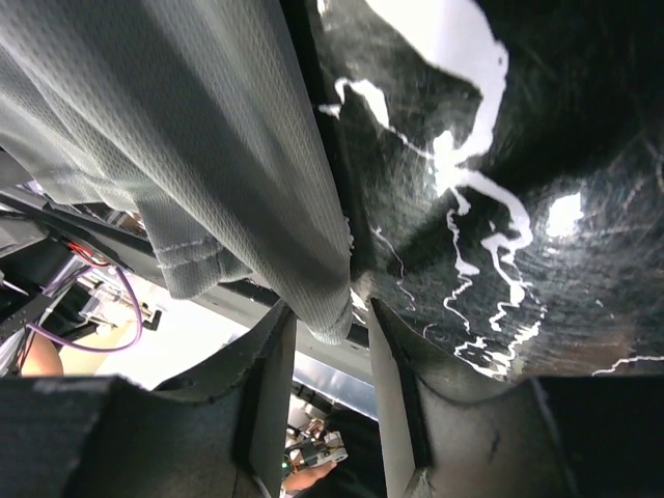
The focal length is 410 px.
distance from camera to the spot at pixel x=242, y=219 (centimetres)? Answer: 10.4 cm.
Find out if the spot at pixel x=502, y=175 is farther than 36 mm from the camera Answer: yes
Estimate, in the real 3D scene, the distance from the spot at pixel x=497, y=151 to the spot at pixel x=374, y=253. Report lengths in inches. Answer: Close to 2.7 in.
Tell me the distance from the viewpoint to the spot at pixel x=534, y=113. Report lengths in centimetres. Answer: Depth: 6.4 cm.
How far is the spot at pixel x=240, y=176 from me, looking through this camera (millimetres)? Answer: Roughly 98 mm.
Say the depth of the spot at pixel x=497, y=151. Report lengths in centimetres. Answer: Somewhere near 7.4 cm.
